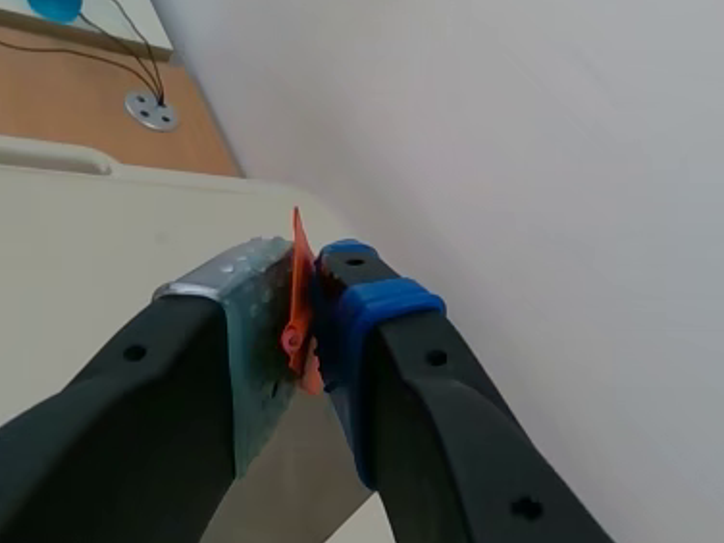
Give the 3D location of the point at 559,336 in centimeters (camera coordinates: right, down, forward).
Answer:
(18.0, 5.9, 68.7)

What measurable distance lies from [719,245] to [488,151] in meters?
0.244

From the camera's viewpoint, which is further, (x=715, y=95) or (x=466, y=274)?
(x=466, y=274)

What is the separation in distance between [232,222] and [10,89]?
450mm

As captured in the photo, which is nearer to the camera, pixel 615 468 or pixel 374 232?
pixel 615 468

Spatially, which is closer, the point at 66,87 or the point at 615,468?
the point at 615,468

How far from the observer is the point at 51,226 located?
486 millimetres

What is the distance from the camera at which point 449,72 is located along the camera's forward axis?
2.548 ft

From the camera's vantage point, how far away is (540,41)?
0.698 meters

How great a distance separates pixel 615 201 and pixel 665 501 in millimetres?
254

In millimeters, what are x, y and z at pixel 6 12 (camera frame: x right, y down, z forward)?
(-449, -328, 949)

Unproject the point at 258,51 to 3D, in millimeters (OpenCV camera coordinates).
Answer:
(-138, -297, 1010)

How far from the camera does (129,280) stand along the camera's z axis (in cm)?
49.4

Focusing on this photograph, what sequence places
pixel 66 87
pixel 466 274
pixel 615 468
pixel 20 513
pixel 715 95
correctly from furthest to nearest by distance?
pixel 66 87, pixel 466 274, pixel 615 468, pixel 715 95, pixel 20 513

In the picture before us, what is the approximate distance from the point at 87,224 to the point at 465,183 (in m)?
0.391

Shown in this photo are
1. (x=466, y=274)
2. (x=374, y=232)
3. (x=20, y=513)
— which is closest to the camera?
(x=20, y=513)

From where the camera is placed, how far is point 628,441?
63.8cm

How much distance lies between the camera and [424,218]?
0.802m

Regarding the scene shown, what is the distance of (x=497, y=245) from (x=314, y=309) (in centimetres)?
62.5

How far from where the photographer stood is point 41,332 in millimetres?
432

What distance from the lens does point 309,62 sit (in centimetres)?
93.4

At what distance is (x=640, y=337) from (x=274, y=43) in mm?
612

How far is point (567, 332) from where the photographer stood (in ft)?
2.232
